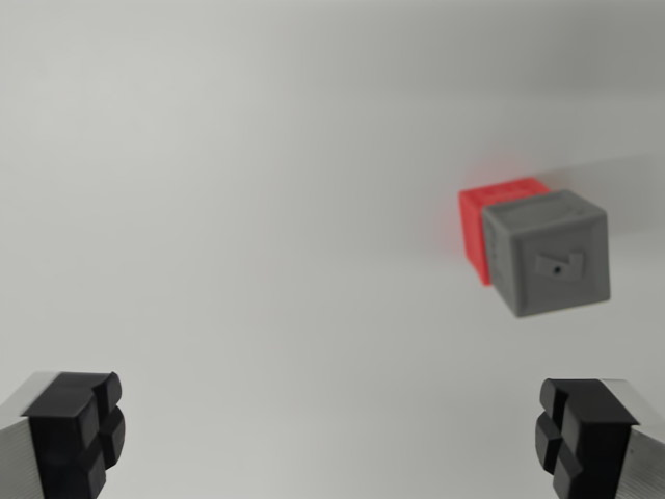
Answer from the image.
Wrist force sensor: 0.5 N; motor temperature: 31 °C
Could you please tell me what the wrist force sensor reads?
0.5 N

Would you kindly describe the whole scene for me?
A grey cube sits in front of a red cube on the right side of a plain, pale surface. Two black-tipped gripper fingers are visible at the lower left and lower right corners. The rest of the surface is empty, with soft shadows across it.

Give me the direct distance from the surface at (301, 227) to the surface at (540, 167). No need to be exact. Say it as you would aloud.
Eighteen centimetres.

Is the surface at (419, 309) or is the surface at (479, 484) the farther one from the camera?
The surface at (479, 484).

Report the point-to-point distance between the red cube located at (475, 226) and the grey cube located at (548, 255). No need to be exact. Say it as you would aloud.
Seven centimetres.

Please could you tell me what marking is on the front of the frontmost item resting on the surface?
An angular shape with a small dark dot

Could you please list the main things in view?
A grey cube, a red cube and two gripper fingers

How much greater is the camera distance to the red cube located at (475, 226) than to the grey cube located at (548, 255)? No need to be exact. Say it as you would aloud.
Six centimetres.

